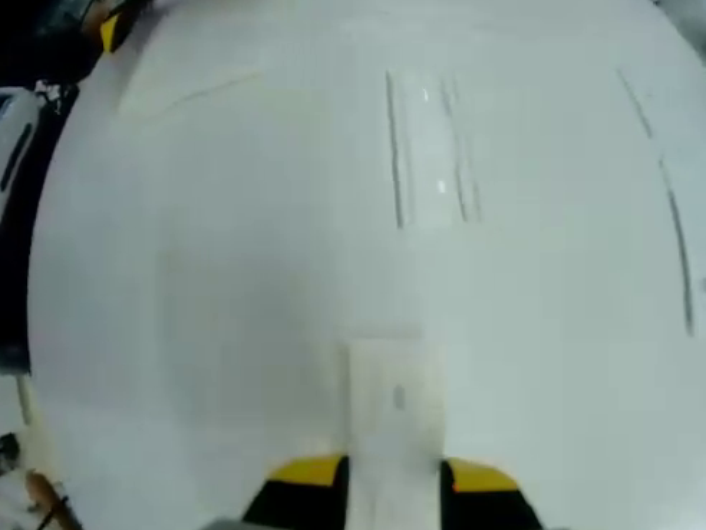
> Would you say the surface at column 607, row 114 is behind the surface at column 237, row 506, depth-wise, from the camera's view?
yep
> Taking depth into account, what's the distance between the surface at column 607, row 114 and the surface at column 237, row 506? Use a full sentence.
The distance from the surface at column 607, row 114 to the surface at column 237, row 506 is 14.3 inches.
> Check whether the distance from the camera to the surface at column 214, row 183 is below 2.6 inches.
nope
> From where the camera sits, does the surface at column 458, row 71 lie nearer than the surface at column 299, row 355?
nope
> Estimate the camera's range to the surface at column 214, row 99. Use a full sentence.
The scene depth at the surface at column 214, row 99 is 6.1 inches.
> I want to know how far the surface at column 290, row 410 is from the camera. Use a full sentence.
From where the picture was taken, the surface at column 290, row 410 is about 4.9 inches away.
